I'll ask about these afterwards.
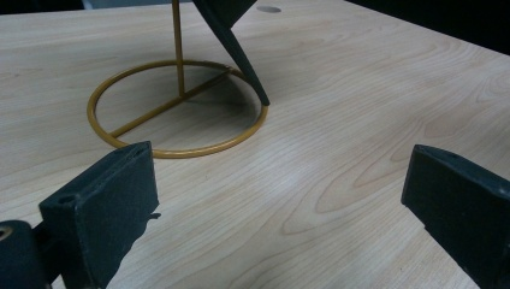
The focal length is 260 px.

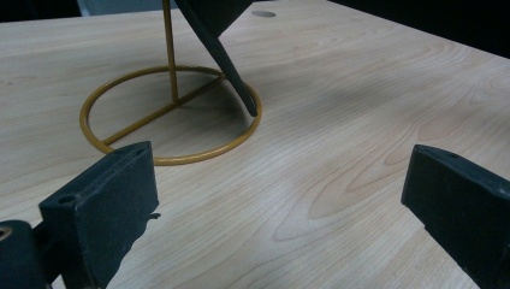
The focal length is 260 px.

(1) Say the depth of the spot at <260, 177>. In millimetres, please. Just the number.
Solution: 188
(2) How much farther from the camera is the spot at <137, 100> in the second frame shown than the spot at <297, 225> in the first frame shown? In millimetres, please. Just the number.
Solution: 93
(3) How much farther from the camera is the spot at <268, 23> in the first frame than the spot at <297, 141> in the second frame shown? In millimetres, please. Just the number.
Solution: 233
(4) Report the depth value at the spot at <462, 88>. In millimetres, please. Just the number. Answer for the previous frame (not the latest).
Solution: 328
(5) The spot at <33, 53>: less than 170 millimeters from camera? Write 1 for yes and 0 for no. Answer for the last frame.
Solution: 0
